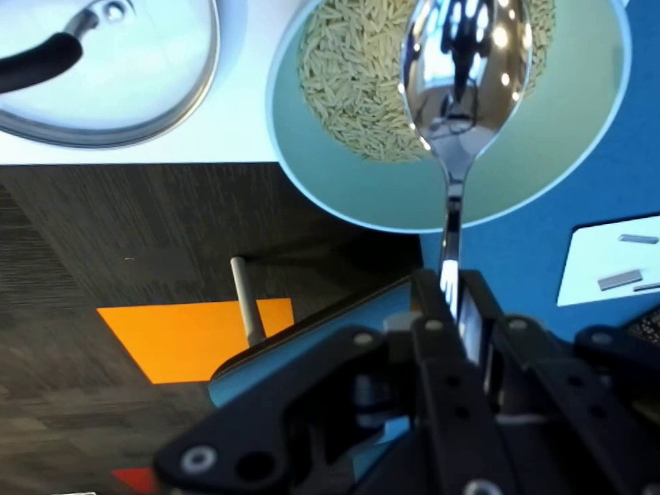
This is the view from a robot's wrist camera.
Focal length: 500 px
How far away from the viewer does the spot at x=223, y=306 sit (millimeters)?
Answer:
~1557 millimeters
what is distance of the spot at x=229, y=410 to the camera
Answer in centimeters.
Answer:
~9.7 centimeters
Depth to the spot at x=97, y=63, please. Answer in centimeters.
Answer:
~27.0 centimeters
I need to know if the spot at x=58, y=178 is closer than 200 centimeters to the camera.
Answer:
Yes
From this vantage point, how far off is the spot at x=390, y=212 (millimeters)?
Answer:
~276 millimeters
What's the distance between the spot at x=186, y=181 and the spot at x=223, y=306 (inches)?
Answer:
~19.7 inches
